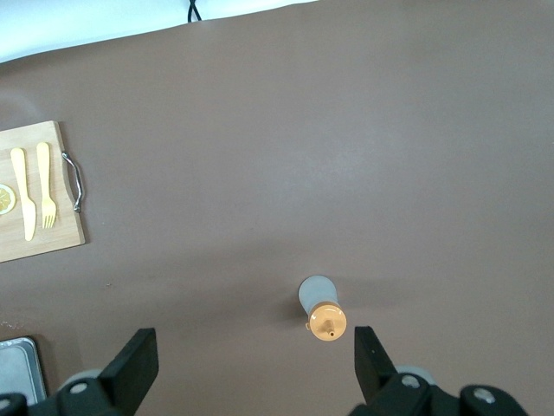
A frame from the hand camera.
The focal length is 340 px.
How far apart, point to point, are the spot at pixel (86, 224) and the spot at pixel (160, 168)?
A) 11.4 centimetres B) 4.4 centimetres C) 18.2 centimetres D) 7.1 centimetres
C) 18.2 centimetres

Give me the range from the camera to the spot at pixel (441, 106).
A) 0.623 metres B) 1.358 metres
A) 0.623 metres

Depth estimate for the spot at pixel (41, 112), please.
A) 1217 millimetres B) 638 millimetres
B) 638 millimetres

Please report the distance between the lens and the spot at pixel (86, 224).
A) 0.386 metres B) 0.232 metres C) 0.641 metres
C) 0.641 metres

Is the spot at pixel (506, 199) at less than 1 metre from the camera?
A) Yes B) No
A) Yes

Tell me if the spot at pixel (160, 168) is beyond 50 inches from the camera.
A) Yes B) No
B) No

